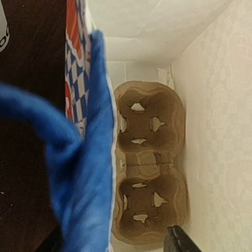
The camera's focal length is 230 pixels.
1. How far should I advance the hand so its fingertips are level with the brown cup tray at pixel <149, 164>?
Looks like 199 millimetres.
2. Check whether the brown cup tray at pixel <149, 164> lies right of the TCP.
Yes
